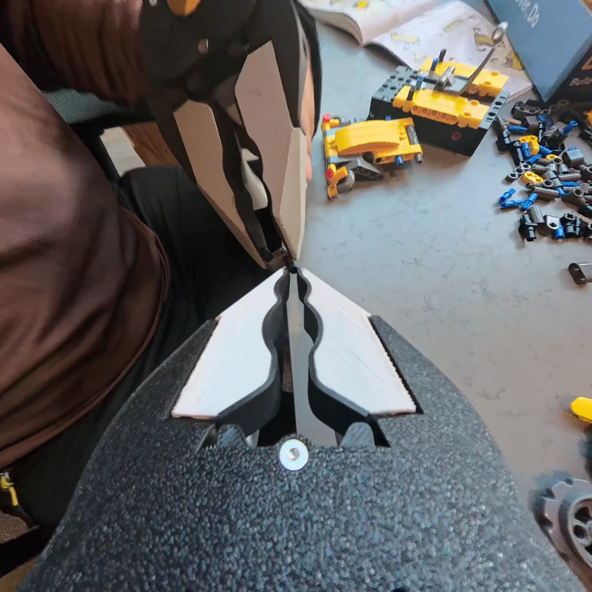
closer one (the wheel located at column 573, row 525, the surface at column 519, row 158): wheel located at column 573, row 525
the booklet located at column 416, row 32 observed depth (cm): 29.2
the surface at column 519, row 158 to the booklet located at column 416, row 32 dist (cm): 21.3
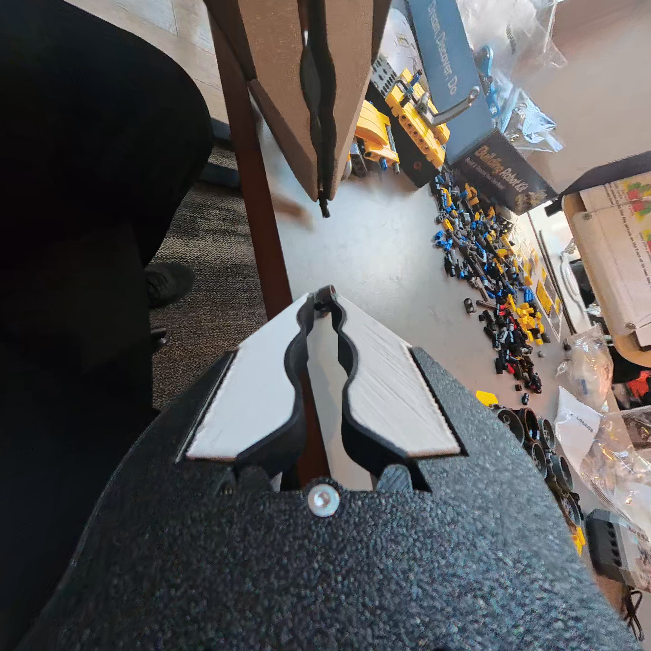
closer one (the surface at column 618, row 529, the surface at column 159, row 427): surface at column 159, row 427
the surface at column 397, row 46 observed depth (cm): 31.4
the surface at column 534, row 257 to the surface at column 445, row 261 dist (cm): 32.5
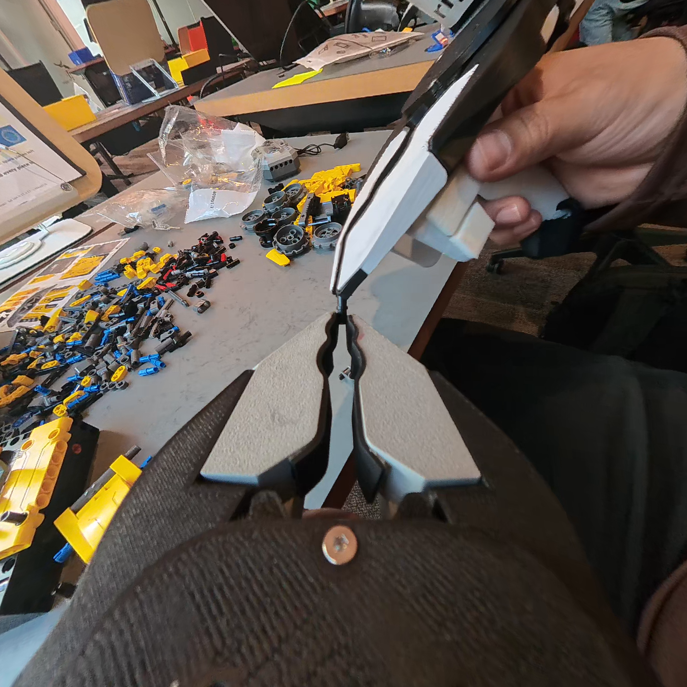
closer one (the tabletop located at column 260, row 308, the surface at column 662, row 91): surface at column 662, row 91
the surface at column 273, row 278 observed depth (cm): 29.2
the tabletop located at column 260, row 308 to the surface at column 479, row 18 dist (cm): 22.6
